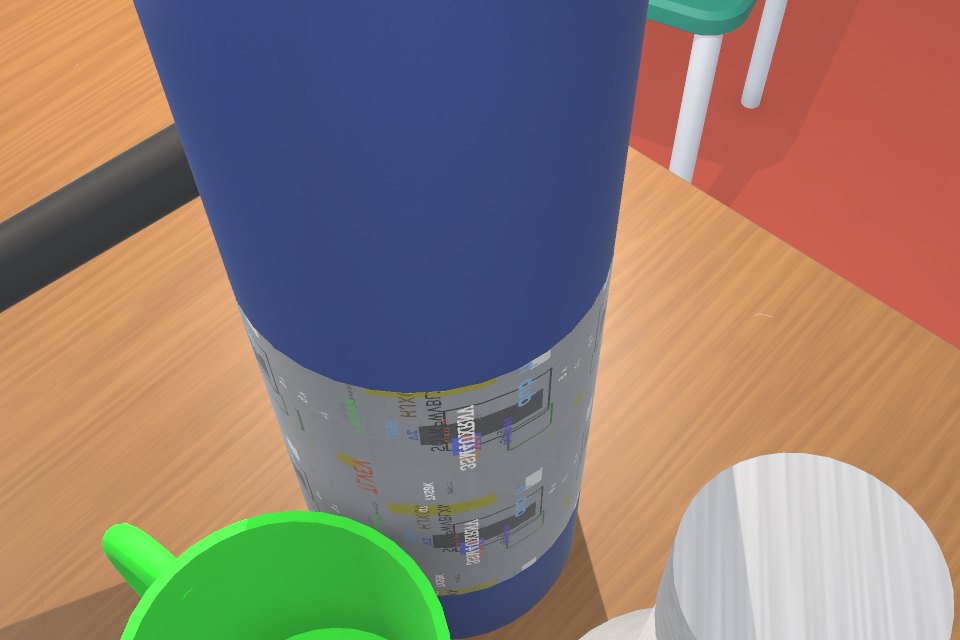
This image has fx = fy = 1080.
The mug near (277, 583) and pixel (959, 66) are 1631 millimeters apart.
The range from the camera to pixel (371, 322) is 200 millimeters.
The depth of pixel (292, 30) is 152 millimeters.
Pixel (674, 424) lies at roughly 391 millimeters from the camera.
Taking depth into account, pixel (292, 30) and pixel (233, 634) are 218 millimeters apart.
